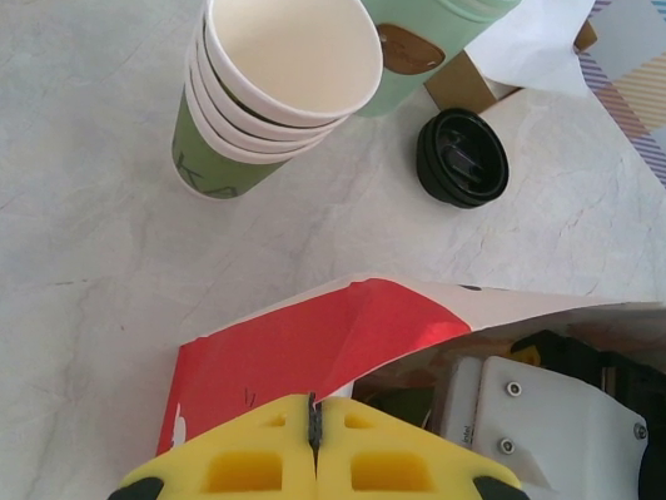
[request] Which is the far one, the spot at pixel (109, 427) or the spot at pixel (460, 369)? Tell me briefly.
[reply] The spot at pixel (109, 427) is farther.
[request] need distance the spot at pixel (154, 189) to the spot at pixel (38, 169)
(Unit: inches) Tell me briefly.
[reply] Roughly 2.8in in a straight line.
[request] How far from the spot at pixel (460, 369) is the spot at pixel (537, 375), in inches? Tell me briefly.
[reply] About 1.1in.
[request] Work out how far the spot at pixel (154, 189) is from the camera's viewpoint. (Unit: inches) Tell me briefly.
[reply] The camera is 13.0in from the spot at pixel (154, 189).
